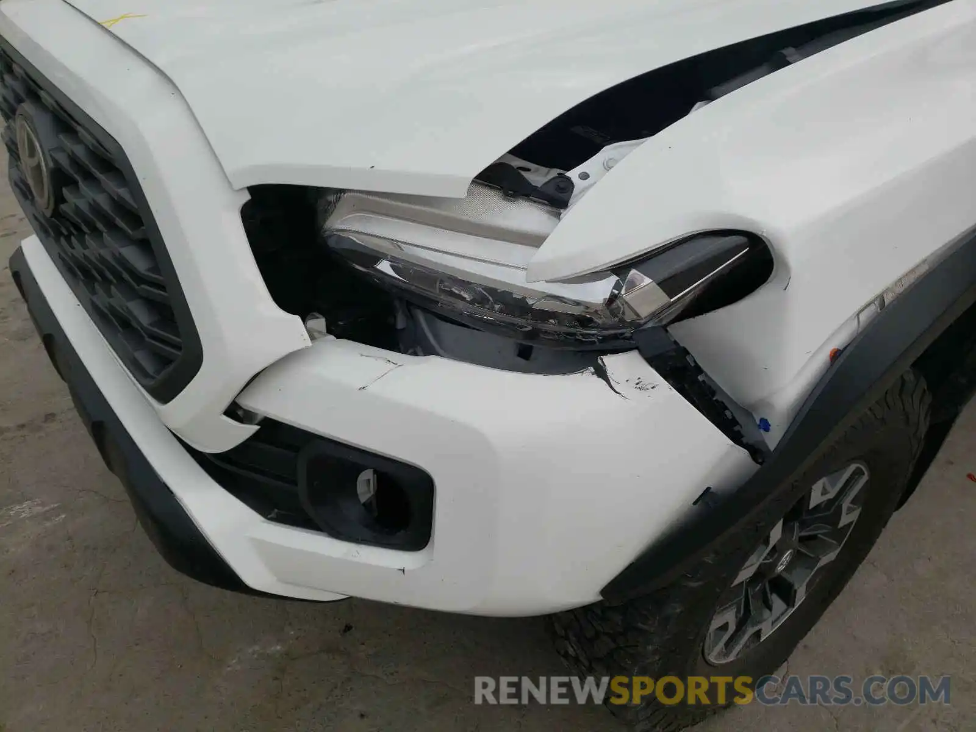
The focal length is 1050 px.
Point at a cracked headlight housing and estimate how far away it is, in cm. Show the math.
Location: (560, 305)
Opposite edges: (326, 242), (764, 281)
Size in the image = √((764 − 326)² + (281 − 242)²) = 440 px
Physical size ≈ 53.3 cm
Depth = focal length × physical size ÷ size in the image = 1050 × 53.3 ÷ 440 = 127.2 cm
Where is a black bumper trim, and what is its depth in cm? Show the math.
Location: (127, 453)
Opposite edges: (10, 260), (235, 590)
Size in the image = √((235 − 10)² + (590 − 260)²) = 399 px
Physical size ≈ 56.6 cm
Depth = focal length × physical size ÷ size in the image = 1050 × 56.6 ÷ 399 = 148.9 cm
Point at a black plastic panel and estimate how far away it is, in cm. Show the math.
Location: (325, 487)
Opposite edges: (186, 446), (432, 518)
Size in the image = √((432 − 186)² + (518 − 446)²) = 256 px
Physical size ≈ 33.3 cm
Depth = focal length × physical size ÷ size in the image = 1050 × 33.3 ÷ 256 = 136.6 cm
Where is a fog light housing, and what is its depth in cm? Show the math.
Location: (365, 496)
Opposite edges: (297, 466), (432, 525)
Size in the image = √((432 − 297)² + (525 − 466)²) = 147 px
Physical size ≈ 18.8 cm
Depth = focal length × physical size ÷ size in the image = 1050 × 18.8 ÷ 147 = 134.3 cm
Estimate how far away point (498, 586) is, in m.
1.279
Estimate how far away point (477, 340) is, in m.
1.338
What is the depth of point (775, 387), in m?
1.306
